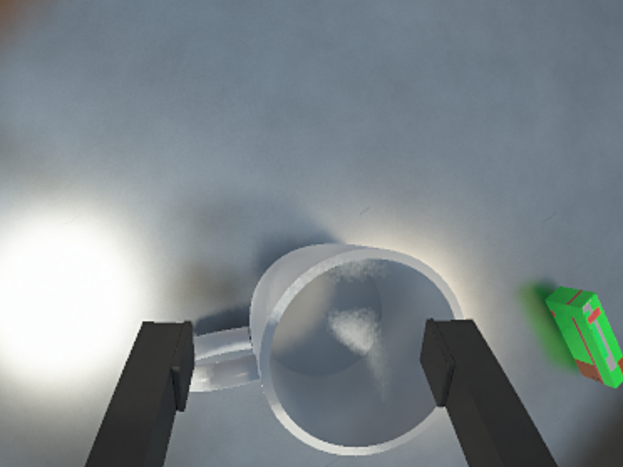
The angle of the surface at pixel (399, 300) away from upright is 3°.
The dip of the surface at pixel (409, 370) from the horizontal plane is 89°.
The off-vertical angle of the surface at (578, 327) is 1°.
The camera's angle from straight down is 11°.
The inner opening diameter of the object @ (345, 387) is 6.7 centimeters.
